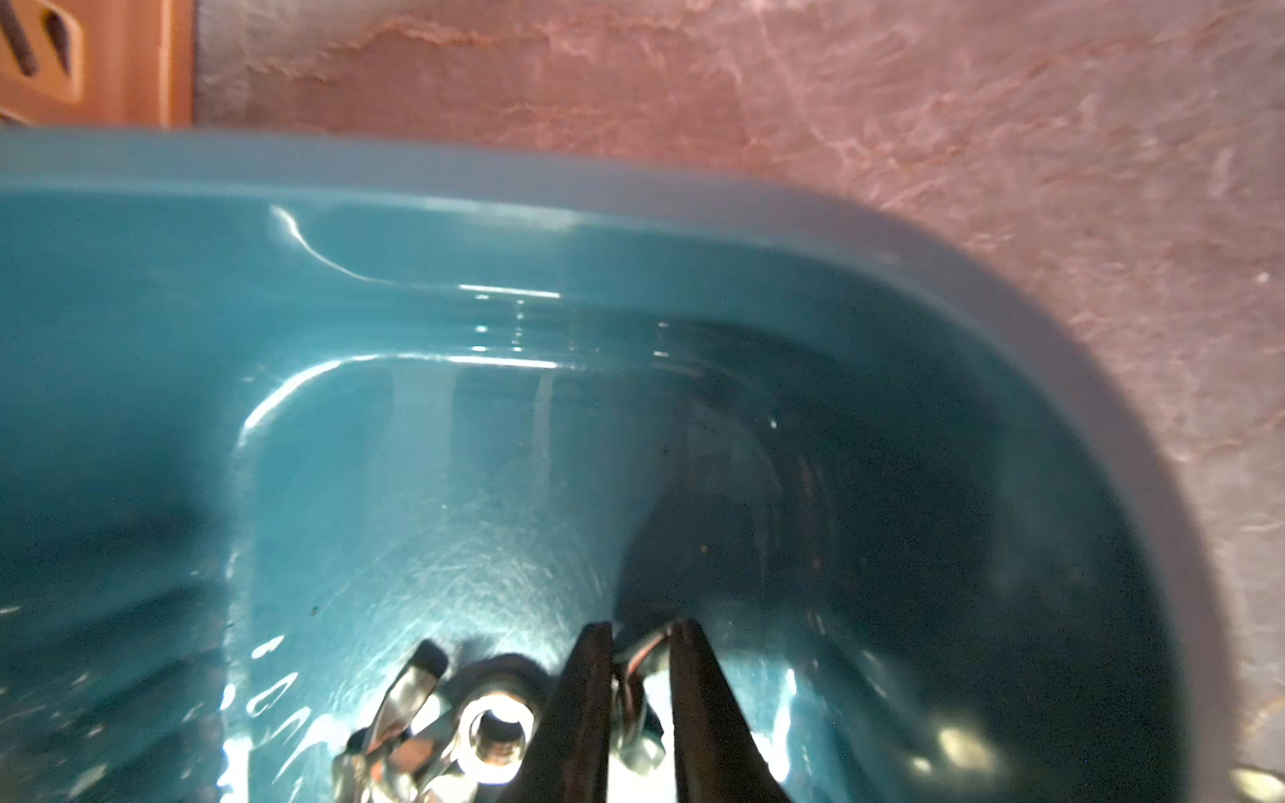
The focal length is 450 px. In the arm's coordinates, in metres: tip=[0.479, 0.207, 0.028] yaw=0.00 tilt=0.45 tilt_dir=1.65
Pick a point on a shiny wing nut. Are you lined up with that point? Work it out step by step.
Shiny wing nut: at (634, 737)
Spot straight below the gripper: (638, 633)
Offset right in the image ≈ -0.001 m
Offset up in the image ≈ -0.021 m
Image right, in the arm's axes = (cos(yaw), sin(yaw)) = (cos(0.00), sin(0.00)) = (1.000, 0.000)
Image up, in the arm's axes = (-sin(yaw), cos(yaw)) = (0.000, 1.000)
Move = offset right × image right + offset up × image up = -0.001 × (1.000, 0.000) + (-0.021) × (0.000, 1.000) = (-0.001, -0.021) m
New position = tip + move = (0.479, 0.207) + (-0.001, -0.021) = (0.478, 0.186) m
Length of the move = √((-0.001)² + (-0.021)²) = 0.021 m
Lined up (within 0.02 m)? 0.021 ≥ 0.02, so no
